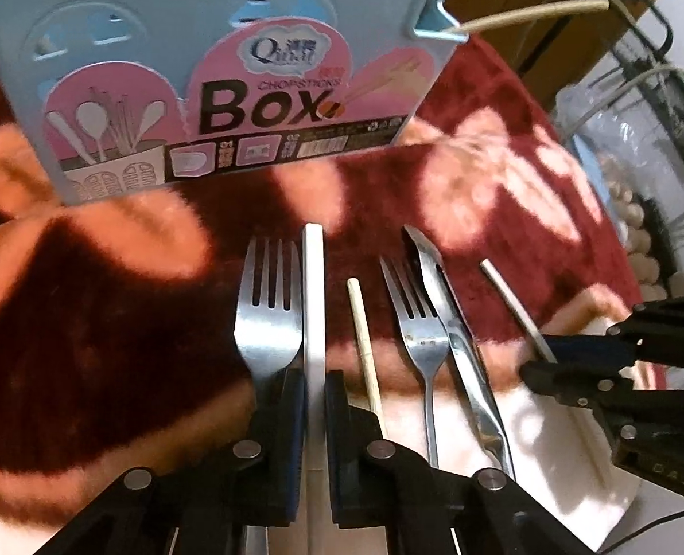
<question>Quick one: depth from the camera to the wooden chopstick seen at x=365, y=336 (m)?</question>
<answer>Its depth is about 0.132 m.</answer>
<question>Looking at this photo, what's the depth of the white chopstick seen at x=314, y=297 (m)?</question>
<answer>The camera is 0.127 m from the white chopstick seen at x=314, y=297.</answer>
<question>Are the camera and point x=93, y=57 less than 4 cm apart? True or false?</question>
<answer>False</answer>
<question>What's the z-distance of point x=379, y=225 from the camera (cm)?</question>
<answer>The depth is 16.1 cm.</answer>
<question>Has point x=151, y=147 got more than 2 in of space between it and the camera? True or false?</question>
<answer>True</answer>
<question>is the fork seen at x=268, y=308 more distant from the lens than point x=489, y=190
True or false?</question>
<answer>False</answer>
